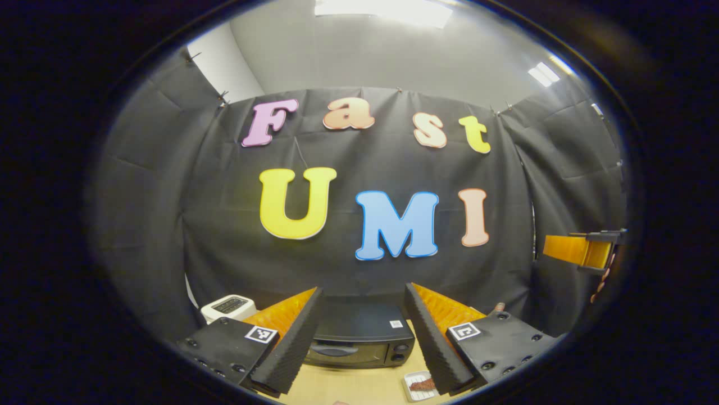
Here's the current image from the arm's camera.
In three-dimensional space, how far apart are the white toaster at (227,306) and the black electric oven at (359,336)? 477 mm.
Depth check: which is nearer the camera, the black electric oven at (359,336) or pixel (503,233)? The black electric oven at (359,336).
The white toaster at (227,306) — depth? 408 mm.
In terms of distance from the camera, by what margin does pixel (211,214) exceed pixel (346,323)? 250 mm.
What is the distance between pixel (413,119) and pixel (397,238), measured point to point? 666 mm.
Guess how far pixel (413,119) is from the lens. 787 mm.
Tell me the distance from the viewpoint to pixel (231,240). 659 mm.
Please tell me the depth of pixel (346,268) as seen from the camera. 681 mm.
